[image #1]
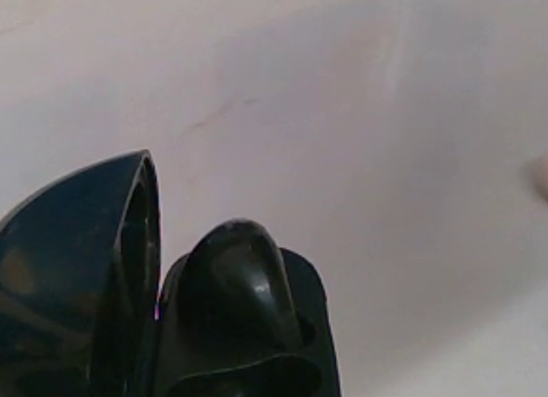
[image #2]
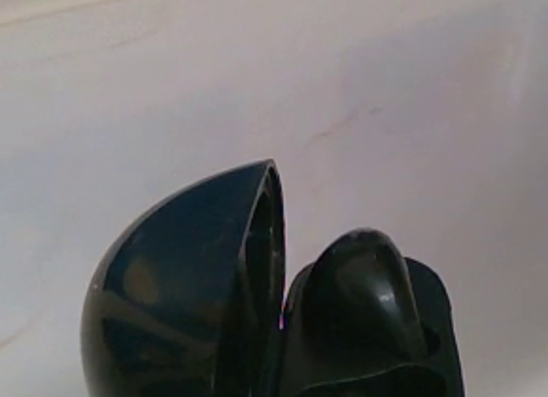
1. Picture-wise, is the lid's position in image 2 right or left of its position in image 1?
Right.
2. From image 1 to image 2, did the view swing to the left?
Yes.
